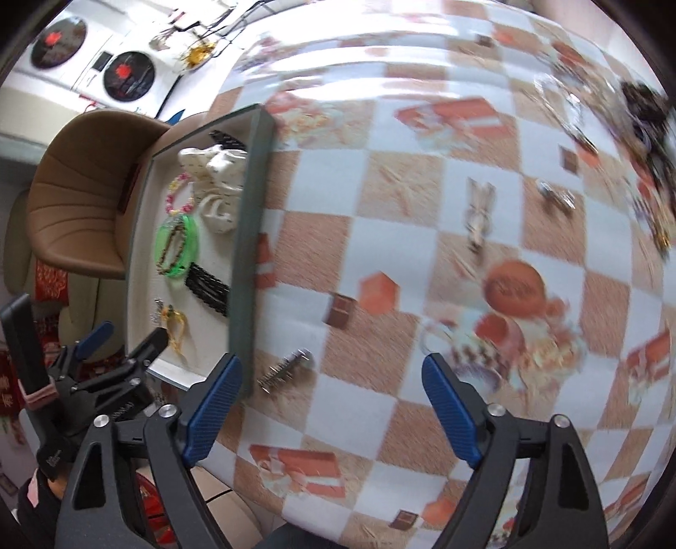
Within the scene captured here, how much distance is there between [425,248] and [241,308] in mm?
157

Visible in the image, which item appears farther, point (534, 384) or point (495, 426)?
point (534, 384)

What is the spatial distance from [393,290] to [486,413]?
0.411 ft

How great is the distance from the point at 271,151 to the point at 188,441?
25.8cm

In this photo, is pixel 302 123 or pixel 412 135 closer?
pixel 412 135

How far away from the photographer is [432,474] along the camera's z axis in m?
0.16

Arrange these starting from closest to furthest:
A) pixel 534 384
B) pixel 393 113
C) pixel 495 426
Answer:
pixel 495 426
pixel 534 384
pixel 393 113

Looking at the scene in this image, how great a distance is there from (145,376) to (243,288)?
0.11 m

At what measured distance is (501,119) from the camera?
0.15 m

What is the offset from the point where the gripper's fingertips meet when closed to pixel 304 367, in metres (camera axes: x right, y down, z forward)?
(-0.023, 0.029, 0.078)

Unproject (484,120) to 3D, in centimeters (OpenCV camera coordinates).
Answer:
(13.3, -14.6, 16.2)

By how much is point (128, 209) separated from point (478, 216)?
33.41 inches

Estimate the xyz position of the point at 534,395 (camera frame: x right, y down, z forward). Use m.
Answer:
(0.153, 0.080, 0.139)

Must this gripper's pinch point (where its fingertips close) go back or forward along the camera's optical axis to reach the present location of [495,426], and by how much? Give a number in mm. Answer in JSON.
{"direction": "back", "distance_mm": 68}

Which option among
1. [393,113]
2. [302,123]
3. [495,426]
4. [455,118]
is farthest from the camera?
[302,123]

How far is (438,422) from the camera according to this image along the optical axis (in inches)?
6.49

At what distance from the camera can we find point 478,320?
0.16 metres

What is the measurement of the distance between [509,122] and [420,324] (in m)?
0.20

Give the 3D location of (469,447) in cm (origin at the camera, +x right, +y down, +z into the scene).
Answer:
(4.2, 4.9, 6.0)

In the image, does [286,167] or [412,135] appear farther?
[286,167]

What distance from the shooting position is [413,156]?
185 millimetres

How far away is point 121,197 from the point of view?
23.53 inches

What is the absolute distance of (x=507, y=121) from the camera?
0.15 m

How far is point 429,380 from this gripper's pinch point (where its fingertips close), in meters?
0.05

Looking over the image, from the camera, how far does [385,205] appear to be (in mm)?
192

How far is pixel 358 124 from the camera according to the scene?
20.4cm

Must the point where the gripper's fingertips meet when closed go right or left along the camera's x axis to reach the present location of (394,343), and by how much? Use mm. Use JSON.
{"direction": "right", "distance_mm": 45}
